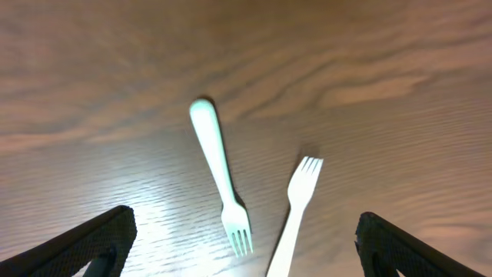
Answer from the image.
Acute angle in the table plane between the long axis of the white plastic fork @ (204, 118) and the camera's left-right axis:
75 deg
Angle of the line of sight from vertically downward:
14 deg
